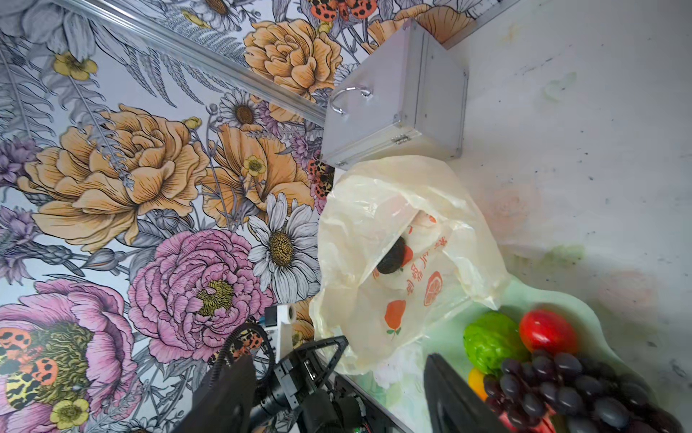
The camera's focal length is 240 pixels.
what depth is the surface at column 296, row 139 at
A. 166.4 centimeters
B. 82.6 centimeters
B.
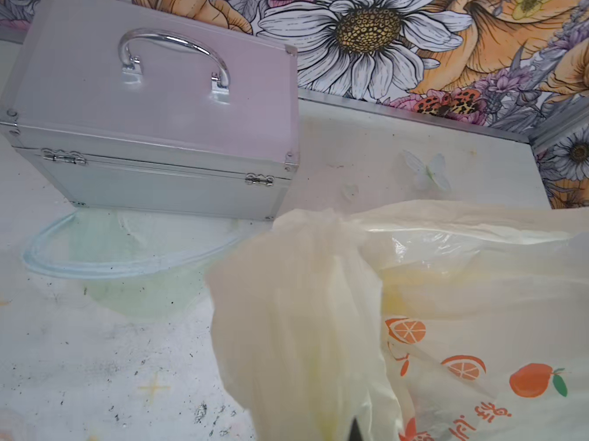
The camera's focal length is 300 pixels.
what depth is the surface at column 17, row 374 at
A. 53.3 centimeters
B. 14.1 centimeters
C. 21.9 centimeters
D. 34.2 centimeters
D.
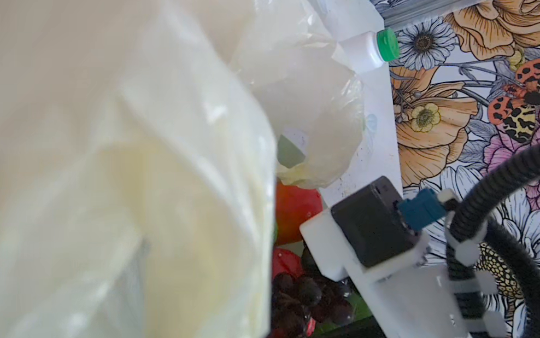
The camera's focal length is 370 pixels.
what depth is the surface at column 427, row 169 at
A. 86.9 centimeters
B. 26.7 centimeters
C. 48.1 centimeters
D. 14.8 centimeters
A.
